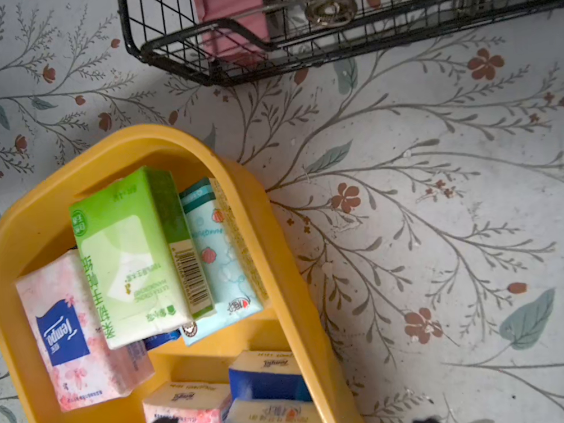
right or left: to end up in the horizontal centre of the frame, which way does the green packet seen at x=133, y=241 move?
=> right
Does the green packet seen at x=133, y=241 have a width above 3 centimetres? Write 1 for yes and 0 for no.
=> 1
